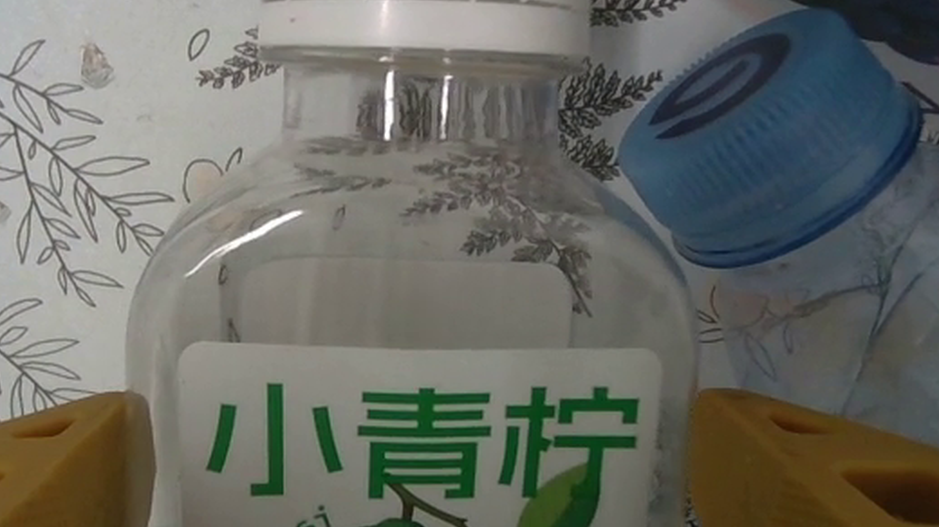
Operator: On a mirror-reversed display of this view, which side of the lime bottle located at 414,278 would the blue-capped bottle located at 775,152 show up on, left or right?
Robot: left
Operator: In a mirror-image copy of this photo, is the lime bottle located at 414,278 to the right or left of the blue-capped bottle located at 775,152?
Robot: right
